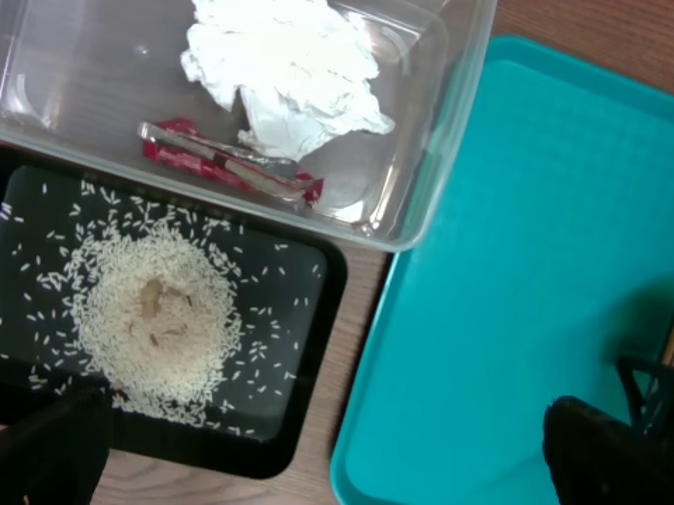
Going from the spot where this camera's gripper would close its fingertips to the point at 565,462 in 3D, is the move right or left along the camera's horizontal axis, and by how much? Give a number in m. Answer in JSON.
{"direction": "right", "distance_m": 0.047}

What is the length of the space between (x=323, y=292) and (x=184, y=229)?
0.119m

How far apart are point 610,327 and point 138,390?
40.5cm

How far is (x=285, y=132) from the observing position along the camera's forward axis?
328 millimetres

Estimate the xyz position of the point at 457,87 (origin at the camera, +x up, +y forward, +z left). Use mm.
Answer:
(100, 277, -72)

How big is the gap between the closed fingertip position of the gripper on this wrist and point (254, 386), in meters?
0.290

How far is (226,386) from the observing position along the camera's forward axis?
36.5cm

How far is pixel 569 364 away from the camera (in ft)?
1.325

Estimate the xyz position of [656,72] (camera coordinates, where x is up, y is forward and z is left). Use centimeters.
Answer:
(15.6, 39.5, -27.6)

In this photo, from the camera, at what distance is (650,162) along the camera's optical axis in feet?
1.307

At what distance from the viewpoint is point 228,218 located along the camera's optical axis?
0.354 metres

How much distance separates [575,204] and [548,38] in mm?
140

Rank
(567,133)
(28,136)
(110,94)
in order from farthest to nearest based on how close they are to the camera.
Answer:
(567,133) → (110,94) → (28,136)

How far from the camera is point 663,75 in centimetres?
39.6

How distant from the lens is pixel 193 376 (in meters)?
0.359

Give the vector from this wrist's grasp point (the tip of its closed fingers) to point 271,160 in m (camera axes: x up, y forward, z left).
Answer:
(0.095, 0.207, 0.041)

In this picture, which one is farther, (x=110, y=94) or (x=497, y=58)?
(x=497, y=58)

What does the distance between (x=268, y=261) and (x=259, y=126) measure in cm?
10.4

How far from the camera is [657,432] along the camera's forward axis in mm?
328

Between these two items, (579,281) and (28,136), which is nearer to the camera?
(28,136)

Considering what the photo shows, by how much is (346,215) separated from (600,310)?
0.797 ft

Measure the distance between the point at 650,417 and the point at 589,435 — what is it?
0.327 meters

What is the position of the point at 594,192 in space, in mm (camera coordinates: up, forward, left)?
(51, 394, -221)

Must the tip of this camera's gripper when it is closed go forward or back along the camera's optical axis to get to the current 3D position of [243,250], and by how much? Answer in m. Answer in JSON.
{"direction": "forward", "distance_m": 0.263}

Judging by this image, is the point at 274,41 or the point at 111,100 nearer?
the point at 274,41

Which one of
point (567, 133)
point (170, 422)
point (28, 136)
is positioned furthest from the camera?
point (567, 133)

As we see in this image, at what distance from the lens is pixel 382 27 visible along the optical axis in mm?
353
